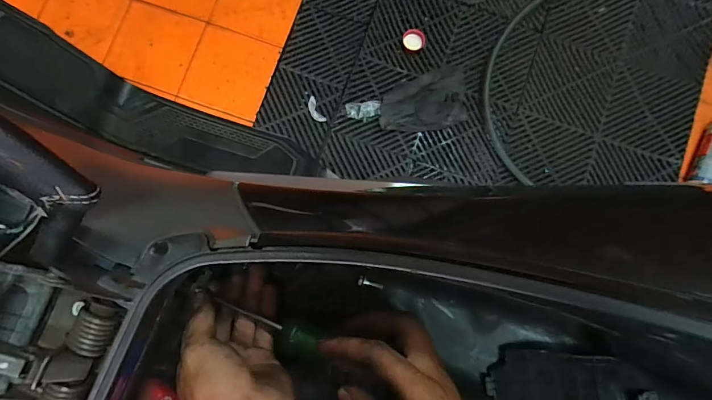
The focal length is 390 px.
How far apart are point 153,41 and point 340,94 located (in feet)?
1.620

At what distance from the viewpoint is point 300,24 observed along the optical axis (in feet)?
3.235

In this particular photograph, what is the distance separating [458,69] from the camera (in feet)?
3.151

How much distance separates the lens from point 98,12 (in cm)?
98.8

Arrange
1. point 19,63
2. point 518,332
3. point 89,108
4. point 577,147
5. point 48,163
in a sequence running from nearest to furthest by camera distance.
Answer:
1. point 48,163
2. point 518,332
3. point 19,63
4. point 89,108
5. point 577,147

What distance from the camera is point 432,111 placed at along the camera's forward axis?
3.000 ft

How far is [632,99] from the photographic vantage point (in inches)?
38.10

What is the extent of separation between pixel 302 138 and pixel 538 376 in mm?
737

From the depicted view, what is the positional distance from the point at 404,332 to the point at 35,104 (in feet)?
1.995

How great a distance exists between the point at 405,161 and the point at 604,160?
48.3 cm

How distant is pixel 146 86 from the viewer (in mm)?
952

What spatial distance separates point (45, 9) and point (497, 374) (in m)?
1.272

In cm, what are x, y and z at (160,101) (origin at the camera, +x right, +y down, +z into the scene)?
(-32.6, -16.5, 64.9)

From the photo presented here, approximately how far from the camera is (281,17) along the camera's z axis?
99.2 cm

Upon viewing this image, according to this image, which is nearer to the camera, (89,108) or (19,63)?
(19,63)

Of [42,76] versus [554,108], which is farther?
[554,108]

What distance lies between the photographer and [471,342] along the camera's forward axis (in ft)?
1.184

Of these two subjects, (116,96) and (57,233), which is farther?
(116,96)

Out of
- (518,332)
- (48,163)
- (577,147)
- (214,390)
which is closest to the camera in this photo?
(48,163)

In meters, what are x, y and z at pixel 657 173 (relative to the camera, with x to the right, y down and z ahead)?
(0.727, -0.064, 0.935)

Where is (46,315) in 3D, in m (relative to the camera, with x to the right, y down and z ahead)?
(-0.210, 0.079, 0.264)

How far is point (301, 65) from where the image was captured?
0.970m

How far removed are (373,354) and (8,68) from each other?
627 millimetres
